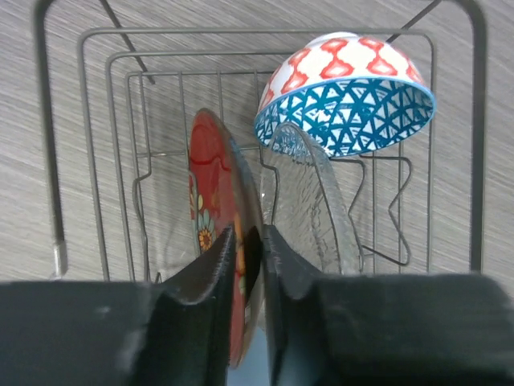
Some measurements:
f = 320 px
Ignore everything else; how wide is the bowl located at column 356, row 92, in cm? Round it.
Around 10 cm across.
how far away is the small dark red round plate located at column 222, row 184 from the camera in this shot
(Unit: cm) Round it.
Estimated at 16 cm.
